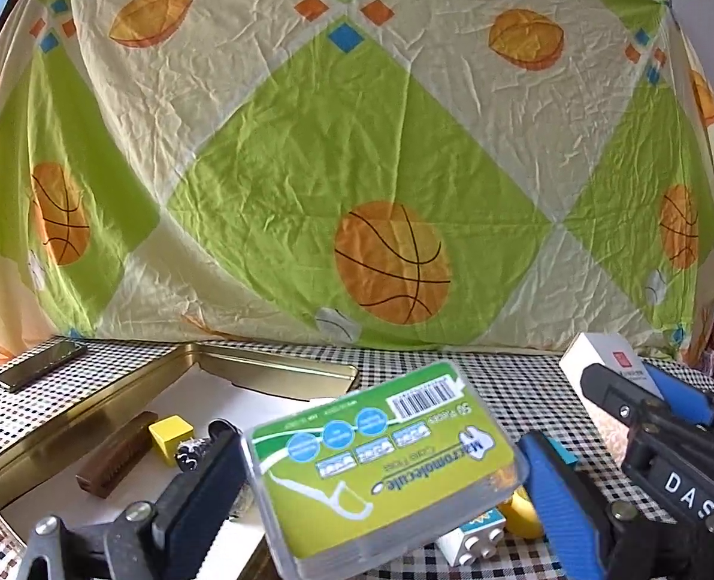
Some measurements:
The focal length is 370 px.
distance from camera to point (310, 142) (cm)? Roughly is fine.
around 43 cm
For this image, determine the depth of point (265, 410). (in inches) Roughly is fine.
around 13 in
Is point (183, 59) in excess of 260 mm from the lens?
yes
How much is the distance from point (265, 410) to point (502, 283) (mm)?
around 353 mm
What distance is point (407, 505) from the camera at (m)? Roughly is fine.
around 0.08 m
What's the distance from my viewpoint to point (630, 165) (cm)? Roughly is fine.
around 46 cm
